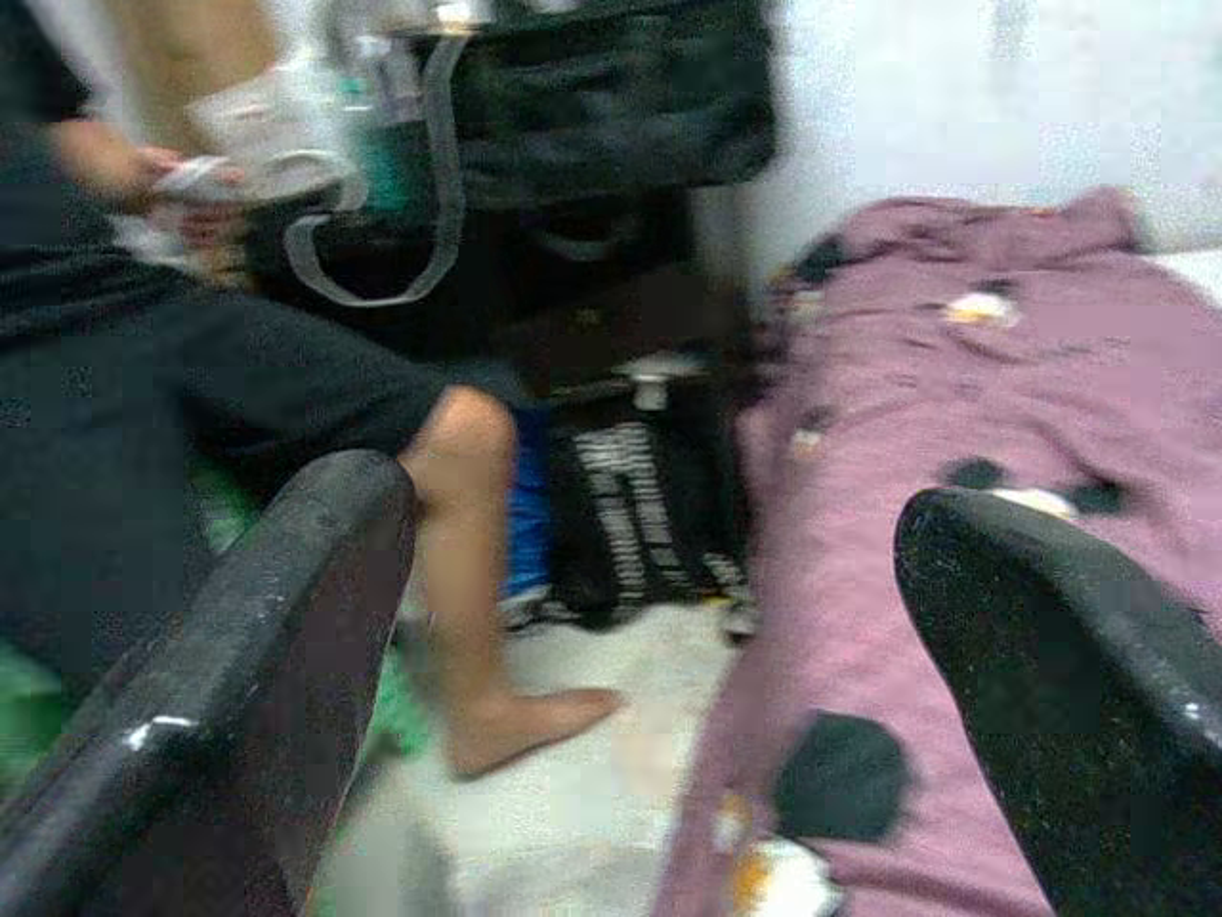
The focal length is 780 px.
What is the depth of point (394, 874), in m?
0.91
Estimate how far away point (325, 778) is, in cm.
7.4
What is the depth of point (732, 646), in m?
1.15
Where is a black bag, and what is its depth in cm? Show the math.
Pixel: (613, 96)
Opposite edges: (455, 105), (770, 105)
Apparent size = 770 − 455 = 315 px
True size ≈ 38.1 cm
Distance = focal length × true size ÷ apparent size = 780 × 38.1 ÷ 315 = 94.3 cm
